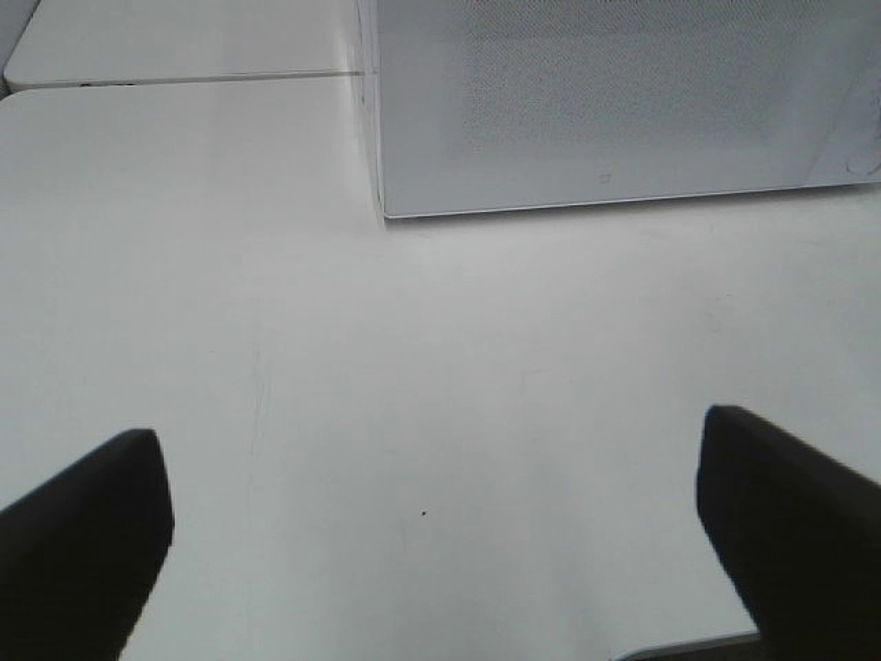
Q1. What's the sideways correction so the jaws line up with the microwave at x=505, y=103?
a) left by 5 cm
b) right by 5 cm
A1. b

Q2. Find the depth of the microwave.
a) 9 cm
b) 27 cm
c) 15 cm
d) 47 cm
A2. d

